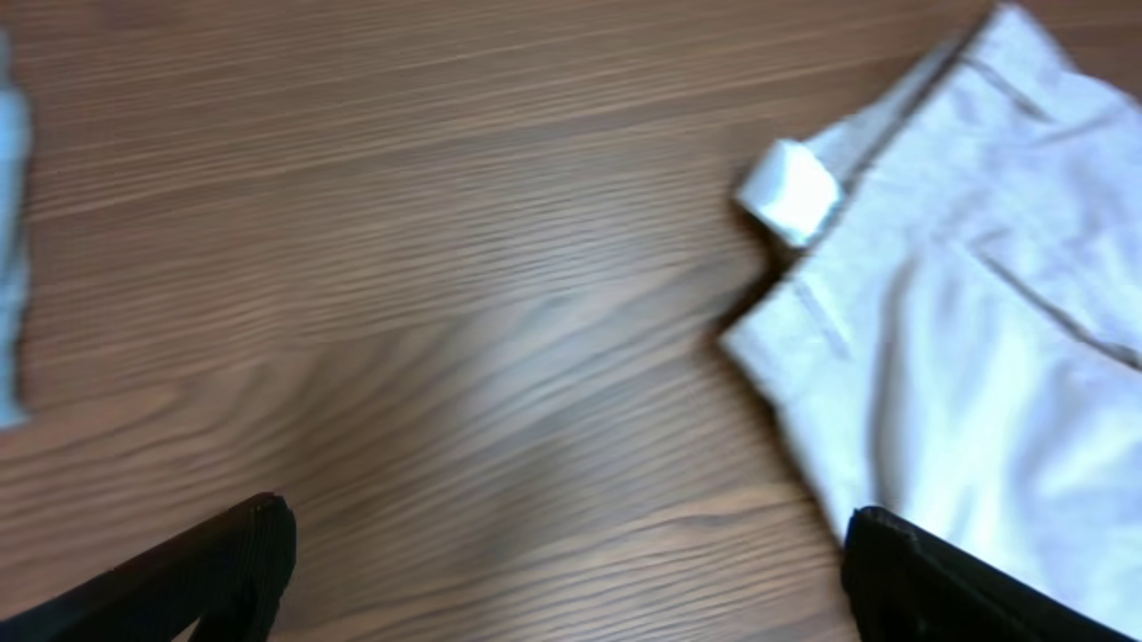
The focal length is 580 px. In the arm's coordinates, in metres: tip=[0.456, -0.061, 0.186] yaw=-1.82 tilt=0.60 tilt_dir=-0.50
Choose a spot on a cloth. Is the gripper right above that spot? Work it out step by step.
Cloth: at (937, 348)
Where the gripper would land: (505, 439)
Gap right in the image ≈ 0.215 m
Gap up in the image ≈ 0.047 m
Image right, in the arm's axes = (cos(yaw), sin(yaw)) = (cos(-1.82), sin(-1.82)) = (-0.247, -0.969)
Image up, in the arm's axes = (-sin(yaw), cos(yaw)) = (0.969, -0.247)
Move = gap right * image right + gap up * image up = 0.215 * (-0.247, -0.969) + 0.047 * (0.969, -0.247) = (-0.008, -0.220) m
Target = tip + move = (0.456, -0.061) + (-0.008, -0.220) = (0.448, -0.281) m
Distance to move = sqrt((-0.008)^2 + (-0.220)^2) = 0.220 m
Lined up (within 0.02 m)? 0.220 >= 0.02, so no
